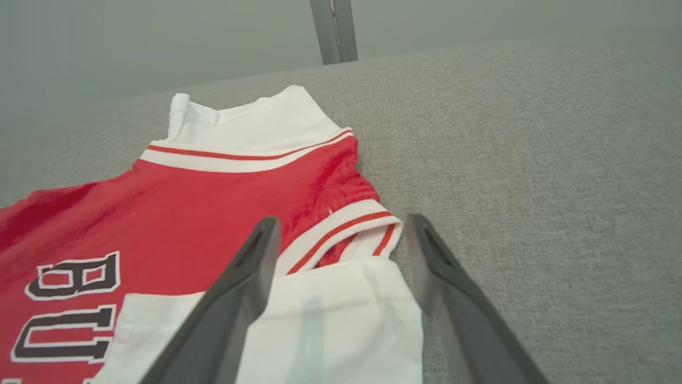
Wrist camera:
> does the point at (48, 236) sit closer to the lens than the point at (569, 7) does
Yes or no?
Yes
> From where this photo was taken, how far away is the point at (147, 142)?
28.2 centimeters
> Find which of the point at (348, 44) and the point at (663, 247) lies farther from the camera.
The point at (348, 44)
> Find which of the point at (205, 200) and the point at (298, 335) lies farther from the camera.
The point at (205, 200)
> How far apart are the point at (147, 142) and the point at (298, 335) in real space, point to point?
24.5 centimeters
